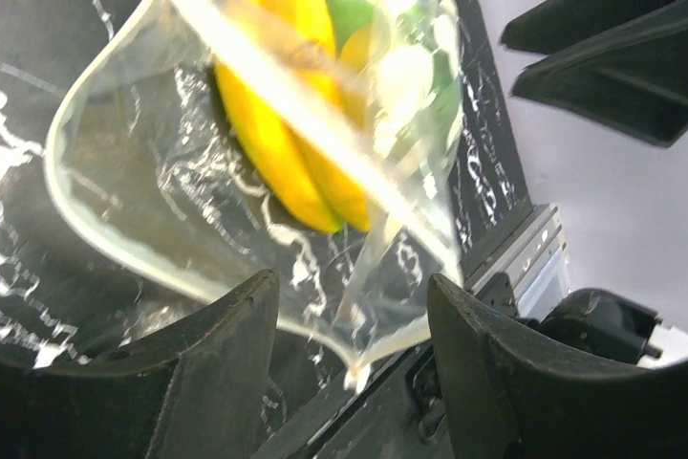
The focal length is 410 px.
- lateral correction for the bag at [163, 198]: left: 9.9cm
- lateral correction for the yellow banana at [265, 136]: left
